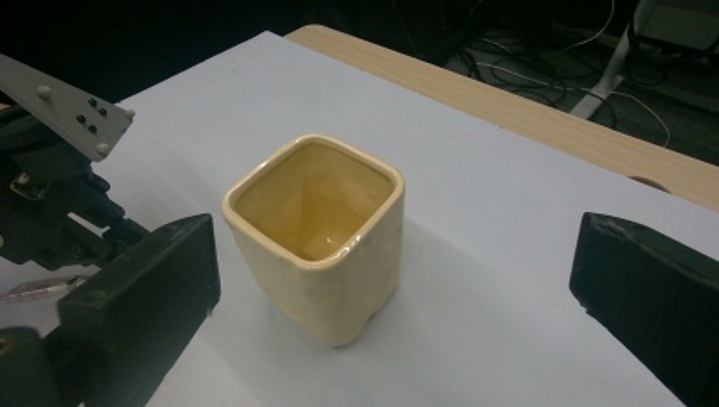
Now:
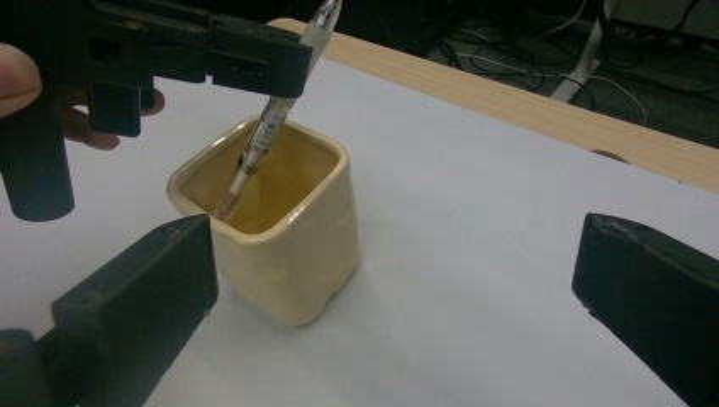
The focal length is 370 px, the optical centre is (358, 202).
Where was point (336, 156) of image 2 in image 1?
[392, 183]
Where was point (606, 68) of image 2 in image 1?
[629, 85]
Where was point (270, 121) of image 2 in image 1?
moved
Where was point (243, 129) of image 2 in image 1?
[296, 146]
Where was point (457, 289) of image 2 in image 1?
[496, 316]
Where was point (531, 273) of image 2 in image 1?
[572, 304]
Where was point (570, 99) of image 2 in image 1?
[591, 114]
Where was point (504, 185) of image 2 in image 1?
[543, 210]
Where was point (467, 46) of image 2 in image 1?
[487, 56]
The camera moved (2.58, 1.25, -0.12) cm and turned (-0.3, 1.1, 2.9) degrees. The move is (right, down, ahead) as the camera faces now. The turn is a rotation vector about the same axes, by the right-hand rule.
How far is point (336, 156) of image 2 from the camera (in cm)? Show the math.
Same point in image 1: (392, 183)
Lens distortion: small
With the camera's turn undone = (392, 183) rotated by (0.3, -1.1, -2.9) degrees = (384, 180)
Disparity in x = 384 - 336 = 48 px
Pixels from centre = 384 - 358 = 26 px
Depth = (focal length * move right - pixels from centre * move ahead) / disparity = (370 * 2.58 - 26 * (-0.12)) / 48 = (954.6 - (-3.12)) / 48 = 957.72 / 48 = 20.0 cm
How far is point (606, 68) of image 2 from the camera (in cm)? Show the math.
Same point in image 1: (629, 85)
Lens distortion: small
With the camera's turn undone = (629, 85) rotated by (0.3, -1.1, -2.9) degrees = (612, 71)
Disparity in x = 612 - 606 = 6 px, too small to triangulate
Depth by eye: about 156.5 cm
